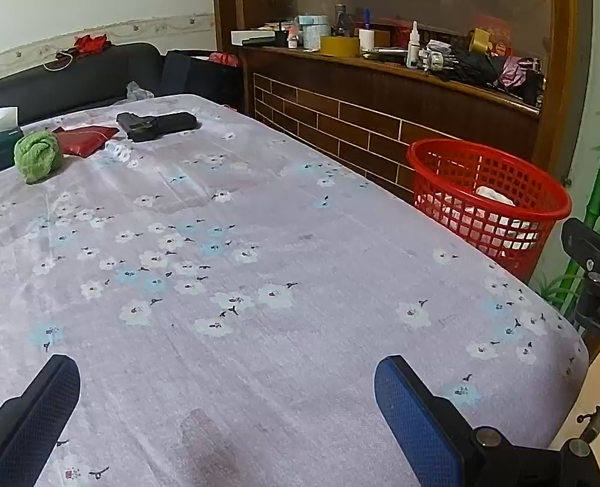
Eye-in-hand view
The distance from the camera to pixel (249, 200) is 0.37m.
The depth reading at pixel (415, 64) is 0.73m.
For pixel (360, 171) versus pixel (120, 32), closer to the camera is pixel (360, 171).
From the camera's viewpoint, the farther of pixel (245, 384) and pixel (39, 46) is pixel (39, 46).
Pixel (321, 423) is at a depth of 0.17m.
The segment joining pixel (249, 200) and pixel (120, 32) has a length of 1.67m.
